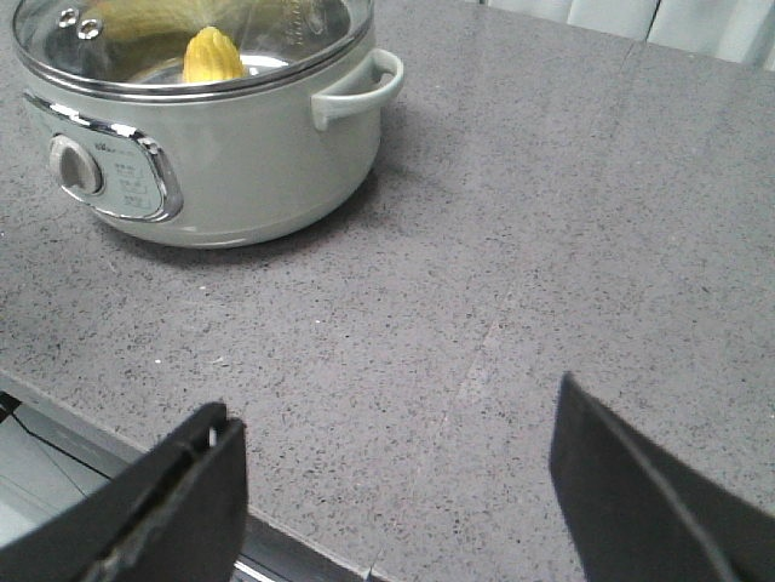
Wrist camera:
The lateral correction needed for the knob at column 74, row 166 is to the left.
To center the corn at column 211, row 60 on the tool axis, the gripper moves 14 centimetres to the left and 7 centimetres up.
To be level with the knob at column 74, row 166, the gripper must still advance 27 centimetres.
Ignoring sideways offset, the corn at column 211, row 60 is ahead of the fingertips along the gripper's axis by 38 centimetres.
